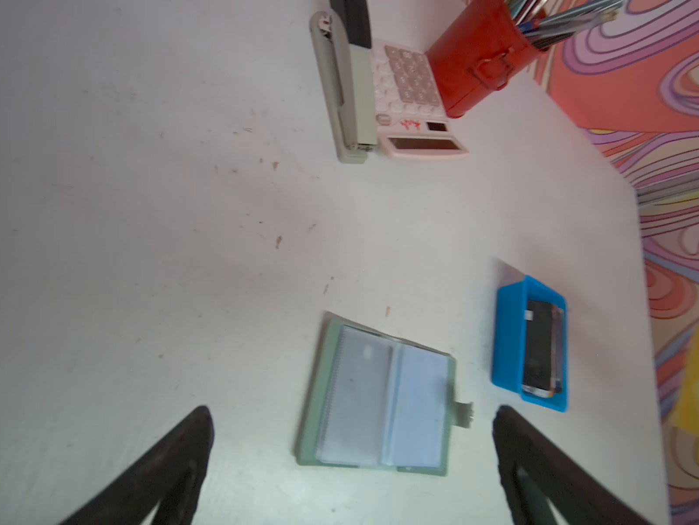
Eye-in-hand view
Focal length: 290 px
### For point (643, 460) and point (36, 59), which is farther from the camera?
point (643, 460)

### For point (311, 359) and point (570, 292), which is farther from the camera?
point (570, 292)

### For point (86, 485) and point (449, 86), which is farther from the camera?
point (449, 86)

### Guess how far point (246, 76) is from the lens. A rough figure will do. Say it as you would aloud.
ten inches

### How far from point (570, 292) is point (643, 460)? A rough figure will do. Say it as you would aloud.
twelve inches

